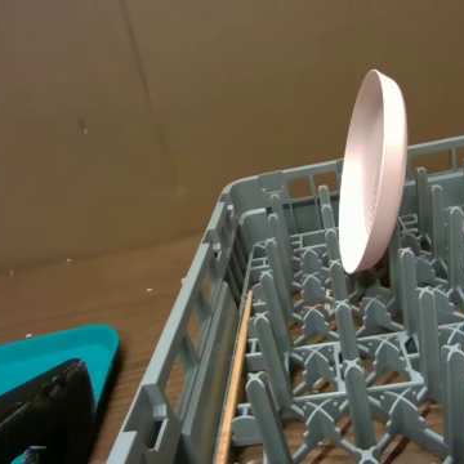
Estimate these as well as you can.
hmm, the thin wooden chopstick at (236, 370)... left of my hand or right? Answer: Looks like left.
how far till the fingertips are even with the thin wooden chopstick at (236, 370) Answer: Roughly 18.4 cm.
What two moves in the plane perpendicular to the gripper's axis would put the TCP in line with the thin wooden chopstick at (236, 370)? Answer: You'd move 4.4 cm left and 16.8 cm down.
